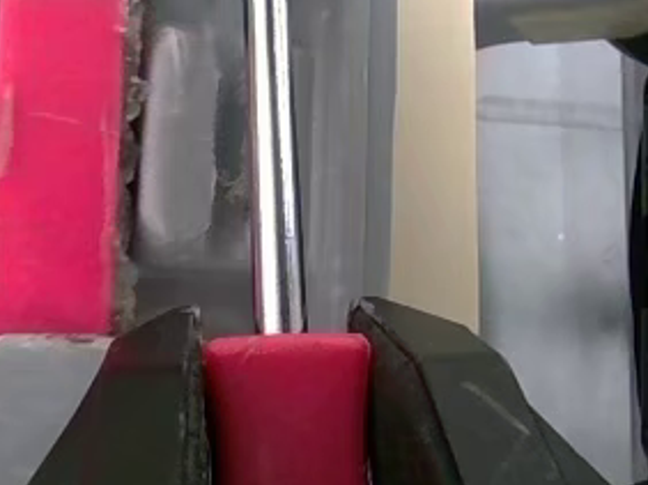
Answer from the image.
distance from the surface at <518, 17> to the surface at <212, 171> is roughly 19.0 cm
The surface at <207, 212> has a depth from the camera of 12.3 cm.
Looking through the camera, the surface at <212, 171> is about 12.3 cm away.
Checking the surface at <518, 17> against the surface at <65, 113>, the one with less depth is the surface at <65, 113>.
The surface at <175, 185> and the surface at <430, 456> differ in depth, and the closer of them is the surface at <430, 456>.
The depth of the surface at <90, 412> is 7.5 cm.
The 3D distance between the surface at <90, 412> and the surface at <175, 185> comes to 5.1 cm.
